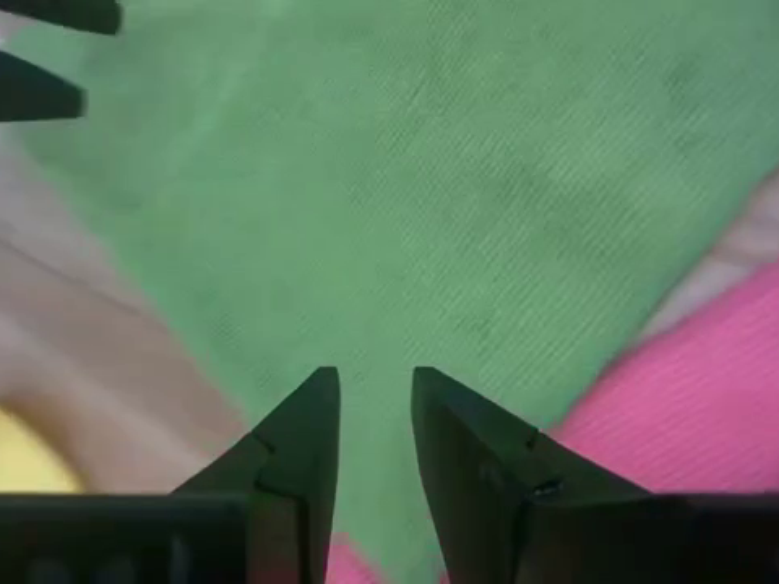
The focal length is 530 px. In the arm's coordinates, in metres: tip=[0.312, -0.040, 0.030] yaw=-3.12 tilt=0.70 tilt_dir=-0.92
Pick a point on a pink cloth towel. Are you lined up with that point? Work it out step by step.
Pink cloth towel: pixel (729, 390)
Where the gripper would land if lowered straight down: (435, 388)
Error right in the image ≈ 0.069 m
Error up in the image ≈ 0.000 m
Image right, in the arm's axes = (cos(yaw), sin(yaw)) = (cos(-3.12), sin(-3.12)) = (-1.000, -0.022)
Image up, in the arm's axes = (-sin(yaw), cos(yaw)) = (0.022, -1.000)
Move = error right × image right + error up × image up = 0.069 × (-1.000, -0.022) + 0.000 × (0.022, -1.000) = (-0.069, -0.002) m
New position = tip + move = (0.312, -0.040) + (-0.069, -0.002) = (0.243, -0.042) m
Distance to move = √((-0.069)² + (-0.002)²) = 0.069 m
Lined up (within 0.02 m)? 0.069 ≥ 0.02, so no
